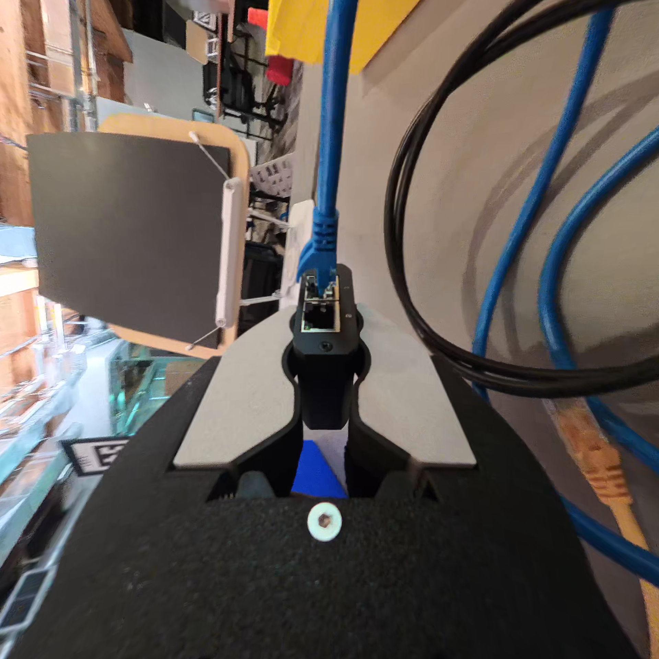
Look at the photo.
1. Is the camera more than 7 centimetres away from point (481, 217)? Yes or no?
yes
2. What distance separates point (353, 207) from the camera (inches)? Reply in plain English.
The distance from the camera to point (353, 207) is 12.6 inches.
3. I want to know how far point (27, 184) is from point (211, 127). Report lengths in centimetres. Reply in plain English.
Straight-line distance, point (27, 184) to point (211, 127): 534.5 centimetres.
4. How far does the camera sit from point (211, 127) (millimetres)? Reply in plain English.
Measured from the camera, point (211, 127) is 371 millimetres away.
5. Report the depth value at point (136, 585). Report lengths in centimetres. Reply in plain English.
In this image, the depth of point (136, 585) is roughly 4.2 centimetres.
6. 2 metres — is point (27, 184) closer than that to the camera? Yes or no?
no
